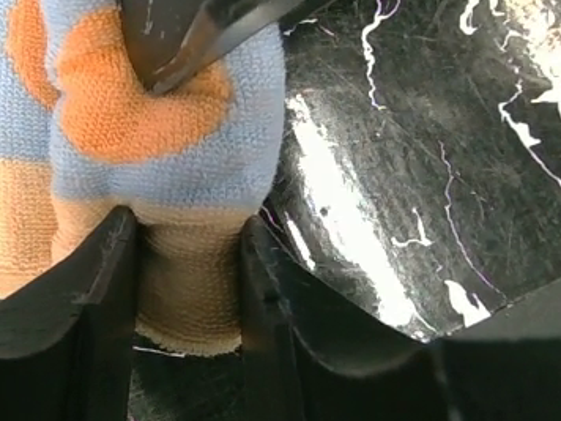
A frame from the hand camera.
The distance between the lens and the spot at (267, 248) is 121 millimetres.
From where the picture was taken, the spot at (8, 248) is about 143 millimetres away.
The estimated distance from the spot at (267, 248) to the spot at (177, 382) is 67 millimetres.
